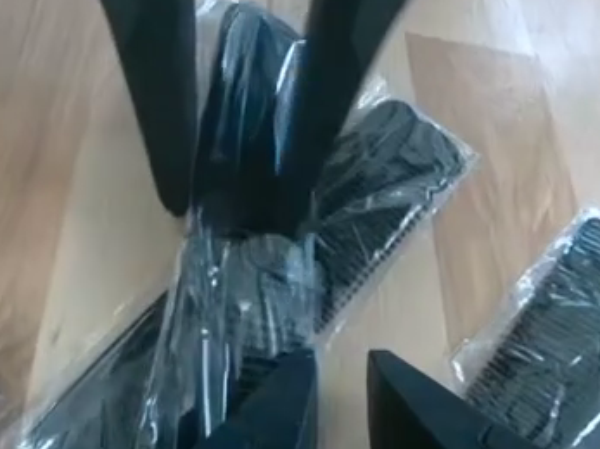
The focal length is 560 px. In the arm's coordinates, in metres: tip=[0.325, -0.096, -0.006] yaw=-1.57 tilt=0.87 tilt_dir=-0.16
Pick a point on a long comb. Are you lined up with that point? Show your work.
Long comb: at (244, 327)
Spot straight below the gripper: (336, 386)
Offset right in the image ≈ -0.021 m
Offset up in the image ≈ 0.009 m
Image right, in the arm's axes = (cos(yaw), sin(yaw)) = (cos(-1.57), sin(-1.57)) = (0.001, -1.000)
Image up, in the arm's axes = (-sin(yaw), cos(yaw)) = (1.000, 0.001)
Move = offset right × image right + offset up × image up = -0.021 × (0.001, -1.000) + 0.009 × (1.000, 0.001) = (0.009, 0.021) m
Goal = tip + move = (0.325, -0.096) + (0.009, 0.021) = (0.334, -0.075) m
Length of the move = √(0.009² + 0.021²) = 0.023 m
Lined up (within 0.02 m)? 0.023 ≥ 0.02, so no
